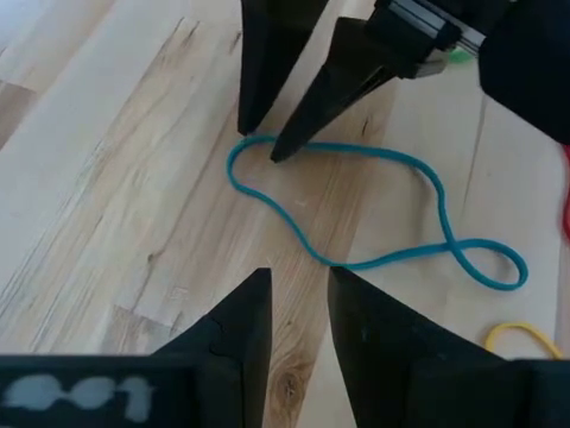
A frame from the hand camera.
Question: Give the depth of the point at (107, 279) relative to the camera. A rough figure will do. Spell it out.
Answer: Sixteen centimetres.

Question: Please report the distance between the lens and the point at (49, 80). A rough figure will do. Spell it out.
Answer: Twenty centimetres.

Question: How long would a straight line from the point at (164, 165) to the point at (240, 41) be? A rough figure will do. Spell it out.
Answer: Nine centimetres.

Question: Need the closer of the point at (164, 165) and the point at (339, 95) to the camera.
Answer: The point at (339, 95).

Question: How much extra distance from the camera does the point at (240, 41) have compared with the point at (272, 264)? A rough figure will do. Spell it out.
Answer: Five centimetres.

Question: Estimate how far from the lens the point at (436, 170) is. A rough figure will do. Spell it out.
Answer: Nineteen centimetres.

